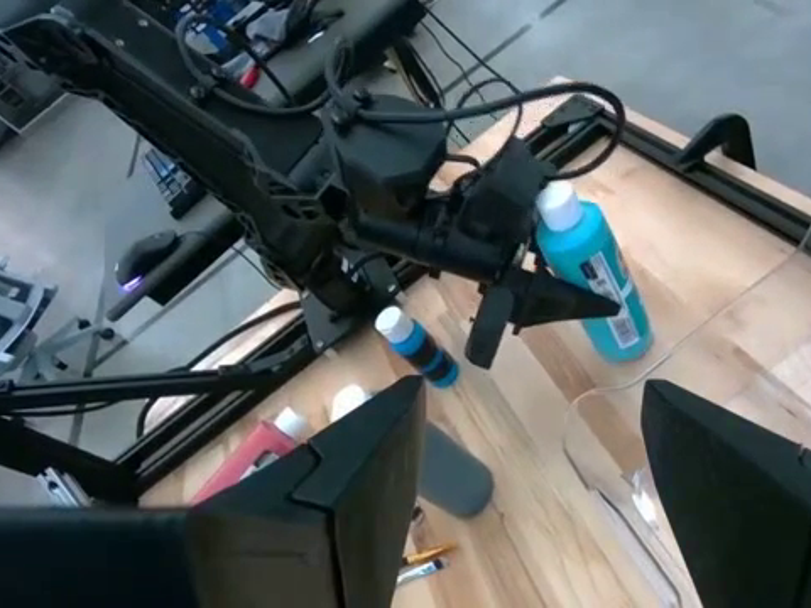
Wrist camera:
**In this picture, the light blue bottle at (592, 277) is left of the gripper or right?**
Right

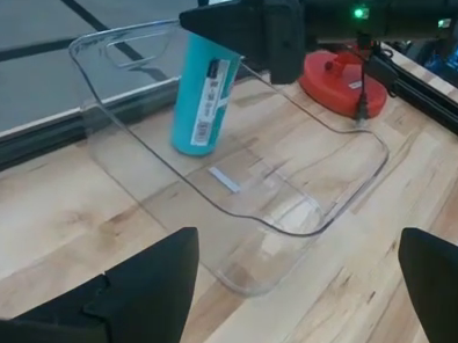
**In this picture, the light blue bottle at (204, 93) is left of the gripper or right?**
Left

